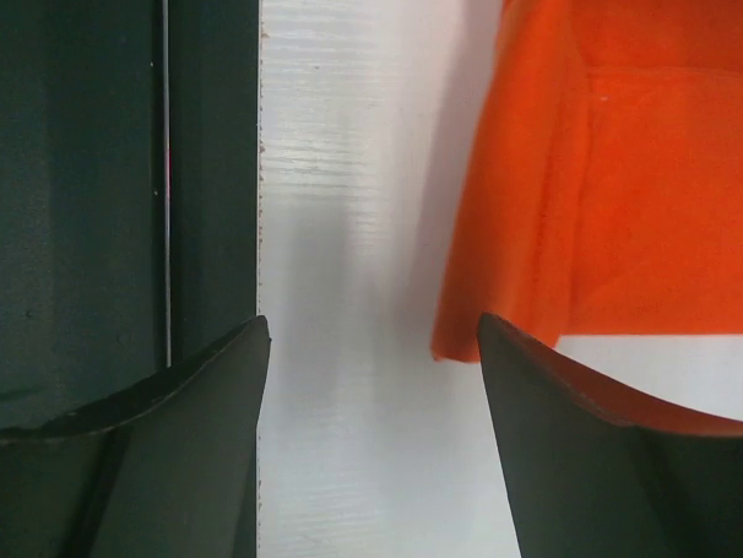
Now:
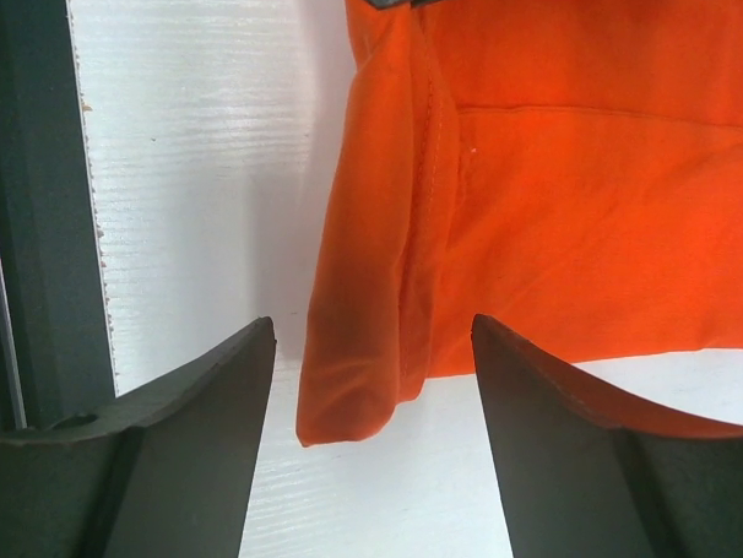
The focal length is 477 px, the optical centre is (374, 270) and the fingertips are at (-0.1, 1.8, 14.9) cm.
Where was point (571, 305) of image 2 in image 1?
[704, 272]
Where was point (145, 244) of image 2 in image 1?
[300, 163]
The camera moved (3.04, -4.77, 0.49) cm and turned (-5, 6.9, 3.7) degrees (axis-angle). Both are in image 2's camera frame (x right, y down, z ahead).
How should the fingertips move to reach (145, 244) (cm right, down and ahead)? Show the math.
Match in image 1: (300, 163)
Lens distortion: small
Without the rotation = (300, 163) rotated by (5, -6.9, -3.7) degrees = (229, 122)
Disparity in y = 122 - 244 = -122 px
Pixels from centre = 122 - 270 = -148 px
Depth = (focal length * move down - pixels from centre * move ahead) / disparity = (477 * (-4.77) - (-148) * 0.49) / (-122) = (-2275.29 - (-72.52)) / (-122) = -2202.77 / (-122) = 18.1 cm
Right of the camera = (x - centre x) * depth / focal length = (145 - 374) * 18.1 / 477 = -8.7 cm
Down from the camera = (y - centre y) * depth / focal length = (244 - 270) * 18.1 / 477 = -1.0 cm
From the fingertips = (right, down, depth) - fingertips = (-8.7, -1.0, 18.1) - (-0.1, 1.8, 14.9) = (-8.6, -2.8, 3.2) cm
Between the fingers? no
